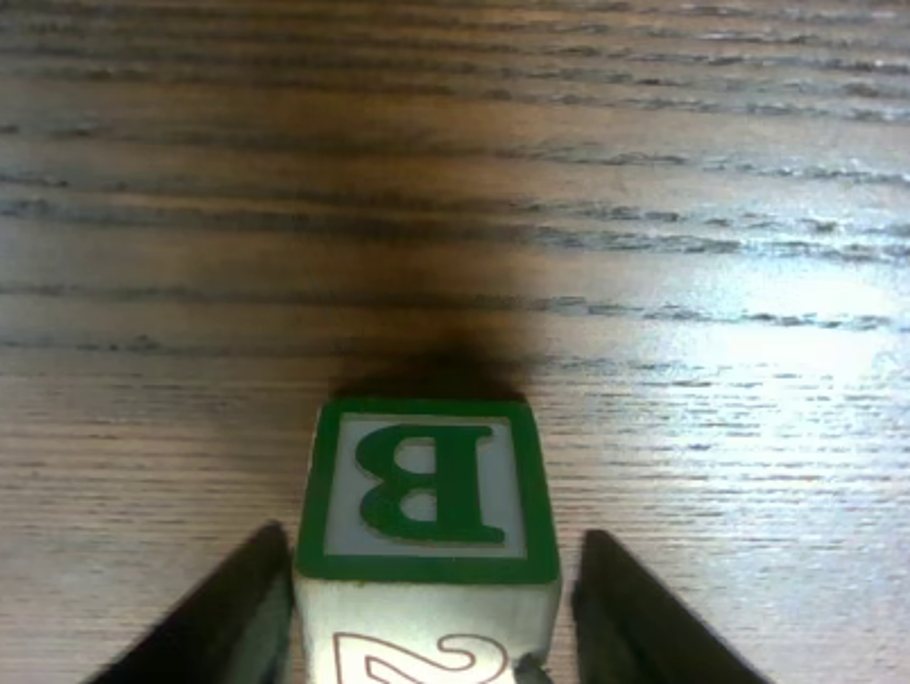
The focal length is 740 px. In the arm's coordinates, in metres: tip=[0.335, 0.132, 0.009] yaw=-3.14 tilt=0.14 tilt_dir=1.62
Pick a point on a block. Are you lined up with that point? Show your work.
Block: at (428, 585)
Spot straight below the gripper: (428, 566)
Error right in the picture ≈ 0.000 m
Error up in the picture ≈ 0.011 m (measured in the arm's xy plane; from this camera angle, the point appears below the landing spot)
Picture right, in the arm's axes = (cos(yaw), sin(yaw)) = (cos(-3.14), sin(-3.14)) = (-1.000, -0.002)
Picture up, in the arm's axes = (-sin(yaw), cos(yaw)) = (0.002, -1.000)
Move = error right × picture right + error up × picture up = 0.000 × (-1.000, -0.002) + 0.011 × (0.002, -1.000) = (0.000, -0.011) m
Goal = tip + move = (0.335, 0.132) + (0.000, -0.011) = (0.335, 0.121) m
Length of the move = √(0.000² + (-0.011)²) = 0.011 m
Lined up (within 0.02 m)? 0.011 < 0.02, so yes
